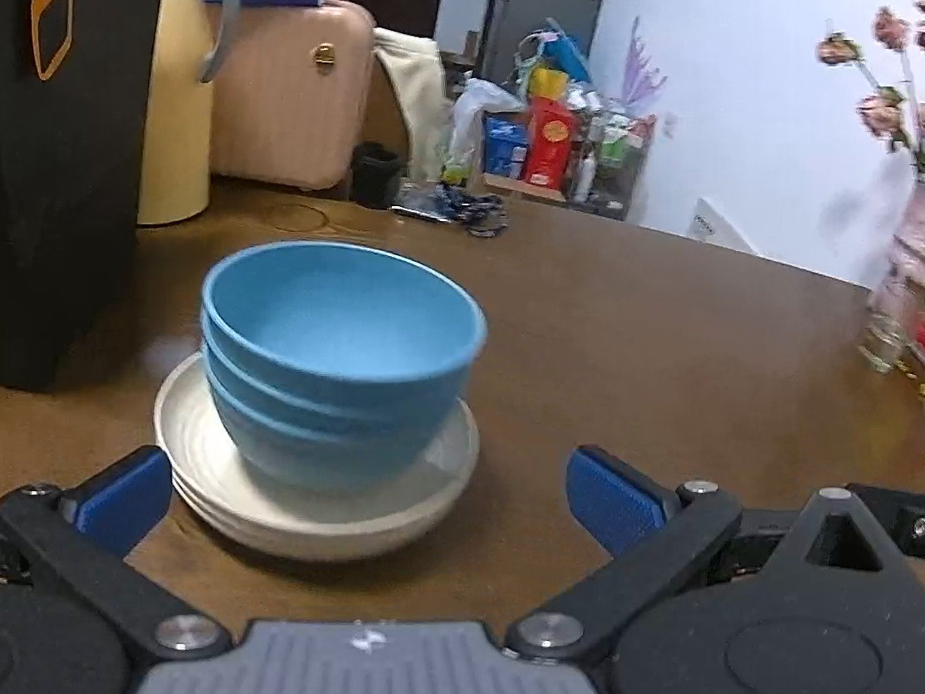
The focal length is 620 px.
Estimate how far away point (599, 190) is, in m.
2.370
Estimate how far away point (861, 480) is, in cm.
44.2
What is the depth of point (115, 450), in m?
0.375
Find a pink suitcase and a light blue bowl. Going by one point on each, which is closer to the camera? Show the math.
Pink suitcase: pixel (292, 83), depth ≈ 69.8 cm
Light blue bowl: pixel (292, 455), depth ≈ 29.9 cm
Compare the depths: 29.9 < 69.8
Closer: light blue bowl
